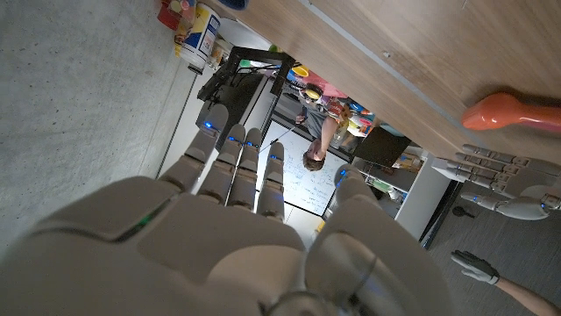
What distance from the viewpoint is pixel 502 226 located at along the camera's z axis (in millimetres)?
1665

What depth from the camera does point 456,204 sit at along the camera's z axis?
77.35 inches

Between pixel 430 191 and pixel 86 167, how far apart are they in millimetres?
2642

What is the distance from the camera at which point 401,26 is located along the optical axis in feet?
1.096

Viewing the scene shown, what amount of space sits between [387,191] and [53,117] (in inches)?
96.27

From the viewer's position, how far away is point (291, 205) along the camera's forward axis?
2560 millimetres

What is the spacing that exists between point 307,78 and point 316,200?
6.139 ft

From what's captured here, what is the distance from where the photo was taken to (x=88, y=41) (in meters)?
0.538

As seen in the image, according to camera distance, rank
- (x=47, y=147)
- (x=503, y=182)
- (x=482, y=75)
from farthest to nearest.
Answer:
(x=47, y=147)
(x=503, y=182)
(x=482, y=75)

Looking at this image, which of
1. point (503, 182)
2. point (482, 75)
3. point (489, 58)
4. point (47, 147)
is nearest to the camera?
point (489, 58)

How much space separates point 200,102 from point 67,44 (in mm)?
1862

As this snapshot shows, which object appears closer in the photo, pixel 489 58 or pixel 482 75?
pixel 489 58

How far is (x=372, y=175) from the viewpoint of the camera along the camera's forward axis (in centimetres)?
237.3

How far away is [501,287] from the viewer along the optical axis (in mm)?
1095

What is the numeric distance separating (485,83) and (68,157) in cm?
112.4

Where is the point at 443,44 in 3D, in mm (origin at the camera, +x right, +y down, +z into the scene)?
(280, -184, 327)

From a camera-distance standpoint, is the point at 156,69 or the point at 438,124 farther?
the point at 156,69

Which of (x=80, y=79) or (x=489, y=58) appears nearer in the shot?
(x=489, y=58)

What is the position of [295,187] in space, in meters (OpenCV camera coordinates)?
(0.238, 0.283, 2.410)

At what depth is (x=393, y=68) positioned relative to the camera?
452 mm

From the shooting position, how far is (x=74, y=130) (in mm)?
617

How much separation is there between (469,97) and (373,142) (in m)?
0.721

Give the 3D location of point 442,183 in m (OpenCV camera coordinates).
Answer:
(1.712, 0.202, 2.010)
